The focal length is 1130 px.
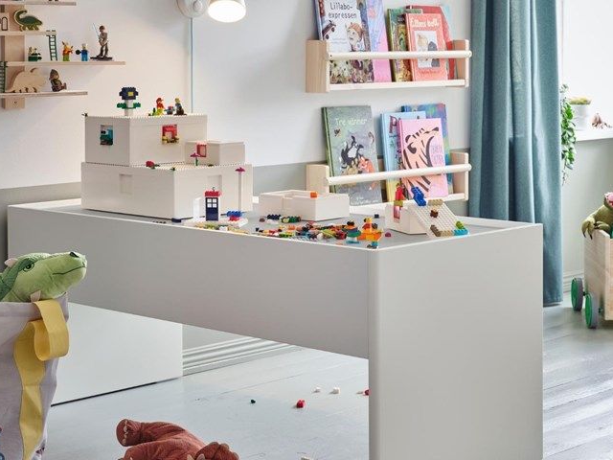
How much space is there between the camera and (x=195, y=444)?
2.43 metres

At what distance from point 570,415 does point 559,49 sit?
2394 millimetres

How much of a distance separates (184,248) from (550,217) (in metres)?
2.24

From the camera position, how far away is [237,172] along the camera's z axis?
305 centimetres

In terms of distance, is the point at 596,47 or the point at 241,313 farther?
the point at 596,47

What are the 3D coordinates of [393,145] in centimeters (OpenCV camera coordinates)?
(31, -30, 402)

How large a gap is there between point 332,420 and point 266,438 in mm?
231

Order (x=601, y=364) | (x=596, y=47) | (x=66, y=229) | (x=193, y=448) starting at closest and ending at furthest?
1. (x=193, y=448)
2. (x=66, y=229)
3. (x=601, y=364)
4. (x=596, y=47)

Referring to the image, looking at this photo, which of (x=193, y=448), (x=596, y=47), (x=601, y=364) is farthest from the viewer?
(x=596, y=47)

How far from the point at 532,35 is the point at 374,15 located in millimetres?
817

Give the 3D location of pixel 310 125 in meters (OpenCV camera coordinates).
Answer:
(0.01, -0.35, 3.81)

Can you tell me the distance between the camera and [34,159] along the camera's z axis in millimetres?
3146

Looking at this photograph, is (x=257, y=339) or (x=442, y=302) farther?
(x=257, y=339)

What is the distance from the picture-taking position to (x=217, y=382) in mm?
3501

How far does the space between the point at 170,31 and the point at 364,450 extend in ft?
4.57

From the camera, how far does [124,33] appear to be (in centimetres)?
327

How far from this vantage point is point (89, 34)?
3191mm

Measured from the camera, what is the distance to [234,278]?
260cm

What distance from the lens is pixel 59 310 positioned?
2184mm

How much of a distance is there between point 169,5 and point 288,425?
4.26 ft

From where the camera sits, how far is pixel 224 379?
139 inches

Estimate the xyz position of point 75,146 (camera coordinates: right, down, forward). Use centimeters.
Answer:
(-67, -24, 324)

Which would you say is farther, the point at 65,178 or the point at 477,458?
the point at 65,178
